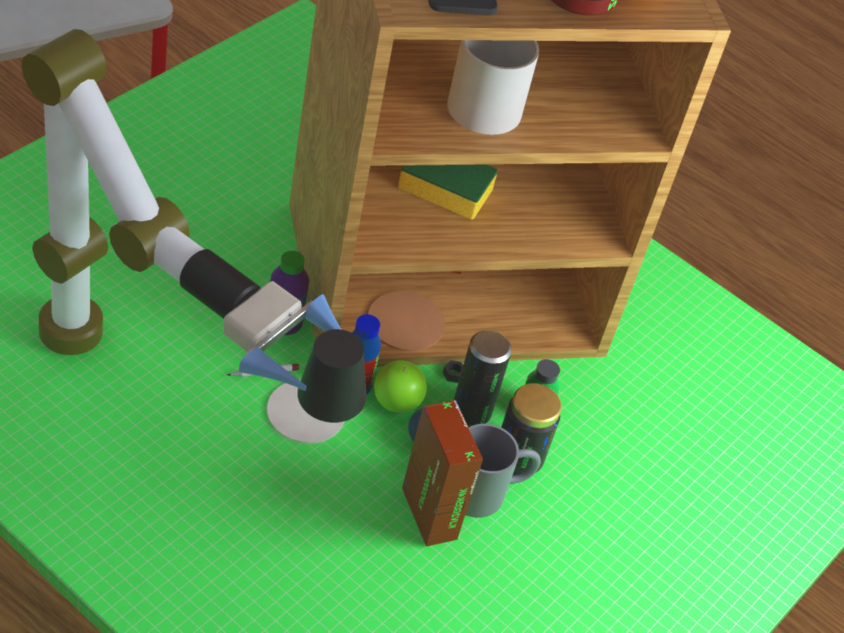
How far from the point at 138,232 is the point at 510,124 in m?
0.444

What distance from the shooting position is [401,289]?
211.5cm

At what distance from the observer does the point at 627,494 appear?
6.442 feet

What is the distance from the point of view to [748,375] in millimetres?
2134

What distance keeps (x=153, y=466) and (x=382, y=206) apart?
428mm

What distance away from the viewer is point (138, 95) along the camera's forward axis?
2.316 meters

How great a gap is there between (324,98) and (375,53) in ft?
0.962

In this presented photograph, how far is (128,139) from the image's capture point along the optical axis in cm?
224.9

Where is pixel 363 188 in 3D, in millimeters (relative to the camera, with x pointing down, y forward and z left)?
(-147, 1784, 66)

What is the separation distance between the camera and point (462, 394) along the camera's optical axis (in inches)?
77.23

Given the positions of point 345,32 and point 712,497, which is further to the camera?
point 712,497

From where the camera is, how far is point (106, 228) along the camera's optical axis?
6.969 ft

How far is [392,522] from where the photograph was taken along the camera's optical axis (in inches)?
73.90

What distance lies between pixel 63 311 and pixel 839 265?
6.723ft

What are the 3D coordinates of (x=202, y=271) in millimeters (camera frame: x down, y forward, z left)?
(-49, 1698, 240)

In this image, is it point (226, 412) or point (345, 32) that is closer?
point (345, 32)

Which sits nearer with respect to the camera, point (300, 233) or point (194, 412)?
point (194, 412)
